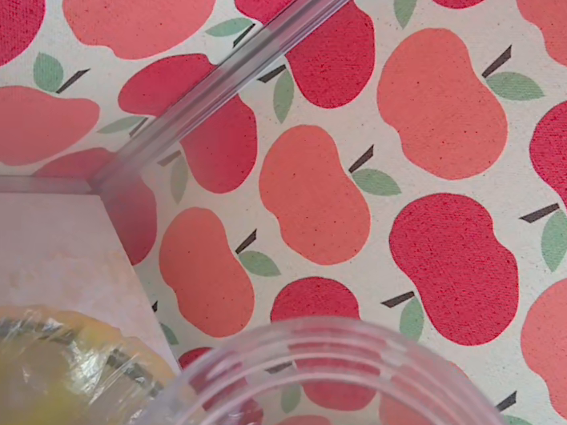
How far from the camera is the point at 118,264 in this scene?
76.6cm

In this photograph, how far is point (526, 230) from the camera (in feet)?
2.077

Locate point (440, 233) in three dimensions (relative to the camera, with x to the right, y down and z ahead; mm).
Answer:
(202, 25, 674)

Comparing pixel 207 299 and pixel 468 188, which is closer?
pixel 468 188

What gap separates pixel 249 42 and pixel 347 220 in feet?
0.876

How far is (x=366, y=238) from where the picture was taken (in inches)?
28.08

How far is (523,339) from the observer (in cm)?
63.7

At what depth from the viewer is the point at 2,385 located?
0.810 ft

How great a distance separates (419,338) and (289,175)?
0.271 meters

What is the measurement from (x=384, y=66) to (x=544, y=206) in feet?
0.859

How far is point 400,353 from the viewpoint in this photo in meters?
0.073

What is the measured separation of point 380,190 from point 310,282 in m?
0.155

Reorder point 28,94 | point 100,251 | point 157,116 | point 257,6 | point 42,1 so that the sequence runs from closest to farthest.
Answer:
point 42,1, point 28,94, point 257,6, point 100,251, point 157,116

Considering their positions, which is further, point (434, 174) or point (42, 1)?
point (434, 174)

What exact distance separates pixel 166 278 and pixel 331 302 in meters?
0.266

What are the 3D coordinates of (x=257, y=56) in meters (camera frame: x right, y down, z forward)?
(-0.033, -0.203, 0.752)

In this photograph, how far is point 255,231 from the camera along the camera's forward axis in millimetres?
778

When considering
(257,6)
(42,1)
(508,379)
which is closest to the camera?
(42,1)

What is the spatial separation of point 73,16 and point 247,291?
0.407m

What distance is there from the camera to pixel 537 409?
633 millimetres

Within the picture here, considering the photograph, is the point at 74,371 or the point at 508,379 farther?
the point at 508,379

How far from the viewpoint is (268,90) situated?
766 millimetres

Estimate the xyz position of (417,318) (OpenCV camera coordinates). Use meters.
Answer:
(0.177, 0.129, 0.688)
